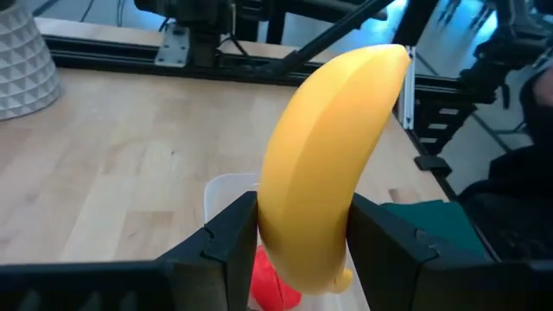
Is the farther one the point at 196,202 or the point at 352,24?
the point at 352,24

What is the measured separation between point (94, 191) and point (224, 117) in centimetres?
20.2

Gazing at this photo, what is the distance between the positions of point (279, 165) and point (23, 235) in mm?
313

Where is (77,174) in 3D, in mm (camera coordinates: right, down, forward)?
(-234, 20, 322)

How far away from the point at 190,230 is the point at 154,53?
36.5cm

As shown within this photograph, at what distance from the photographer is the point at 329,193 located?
90 millimetres

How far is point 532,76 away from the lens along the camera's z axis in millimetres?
522

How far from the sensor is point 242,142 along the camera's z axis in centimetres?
40.8

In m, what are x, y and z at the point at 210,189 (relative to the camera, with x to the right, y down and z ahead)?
(-0.082, 0.038, 0.336)

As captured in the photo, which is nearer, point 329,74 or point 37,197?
point 329,74

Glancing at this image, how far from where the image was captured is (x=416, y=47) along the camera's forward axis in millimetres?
516

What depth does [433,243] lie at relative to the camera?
0.217 ft

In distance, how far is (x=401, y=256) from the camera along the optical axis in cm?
6.6

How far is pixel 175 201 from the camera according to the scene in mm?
322

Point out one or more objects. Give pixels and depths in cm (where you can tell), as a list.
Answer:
- strawberry (272, 281)
- banana (327, 164): 8.7 cm

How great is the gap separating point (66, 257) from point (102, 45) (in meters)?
0.392

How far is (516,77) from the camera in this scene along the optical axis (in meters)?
0.581
